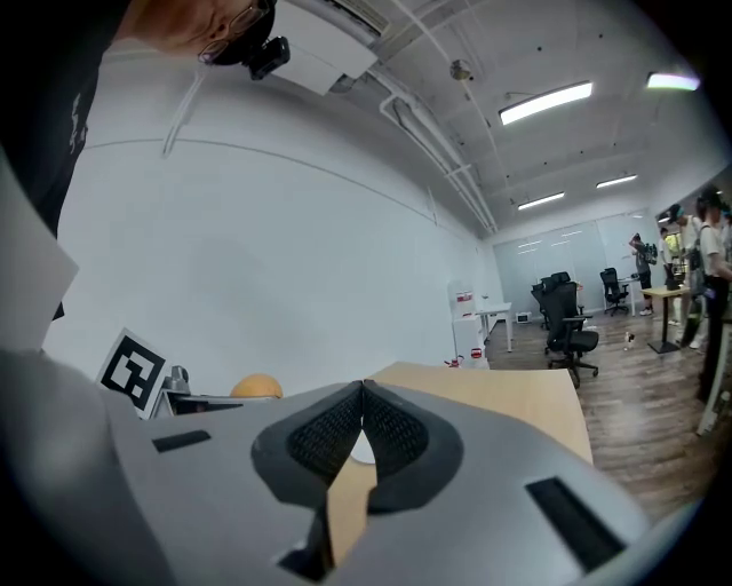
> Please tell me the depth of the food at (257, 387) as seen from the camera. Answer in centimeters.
16.4 cm
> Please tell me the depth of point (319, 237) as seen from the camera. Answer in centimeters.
88.1 cm
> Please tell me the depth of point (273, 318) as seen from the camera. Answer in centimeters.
67.6 cm
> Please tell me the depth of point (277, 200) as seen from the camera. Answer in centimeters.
73.8 cm
